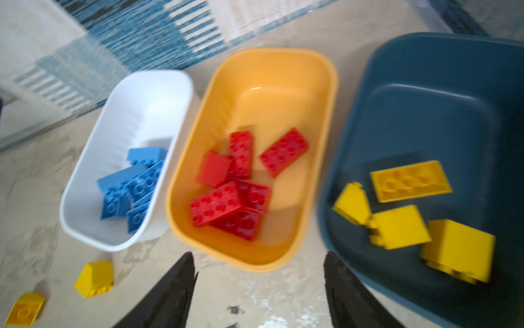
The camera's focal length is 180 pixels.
Question: Which way would you flick the red lego at (292,145), right or left from the camera's view, to shrink its gap to the yellow lego at (417,180)?
Answer: Right.

Question: If this photo were rotated 90 degrees counterclockwise, would the yellow lego at (417,180) end up nearer the bottom or top?
Answer: Top.

Question: If x were measured leftward from the right edge, which of the yellow brick at (352,205) and the image centre would have the higher x, the centre or the object?
Answer: The centre.

